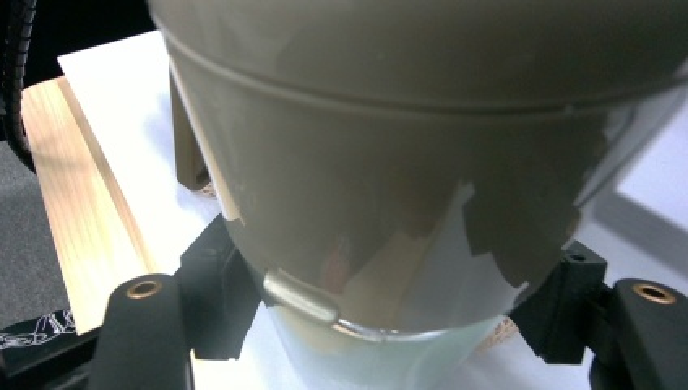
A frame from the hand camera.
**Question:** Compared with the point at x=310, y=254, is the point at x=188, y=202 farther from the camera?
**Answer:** Yep

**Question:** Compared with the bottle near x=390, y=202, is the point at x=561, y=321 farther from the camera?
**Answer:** Yep

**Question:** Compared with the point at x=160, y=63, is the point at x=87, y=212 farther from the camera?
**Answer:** Nope

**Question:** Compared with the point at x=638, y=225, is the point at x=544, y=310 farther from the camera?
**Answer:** Nope

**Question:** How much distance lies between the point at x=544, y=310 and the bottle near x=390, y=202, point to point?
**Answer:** Around 5.5 centimetres

